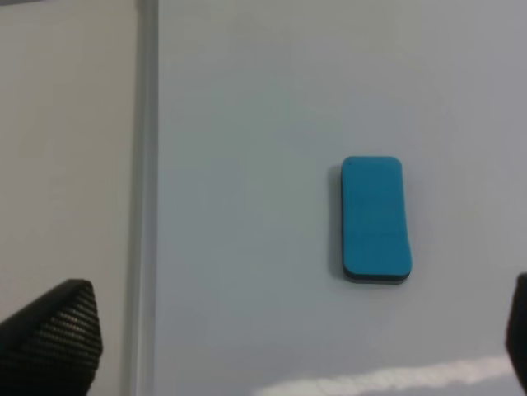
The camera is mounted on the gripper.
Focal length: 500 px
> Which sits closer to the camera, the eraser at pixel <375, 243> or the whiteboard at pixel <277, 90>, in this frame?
eraser
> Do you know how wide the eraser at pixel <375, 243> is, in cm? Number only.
4.9
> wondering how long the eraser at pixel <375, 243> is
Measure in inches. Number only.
4.1
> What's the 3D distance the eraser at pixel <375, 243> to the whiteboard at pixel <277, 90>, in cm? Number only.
18.4
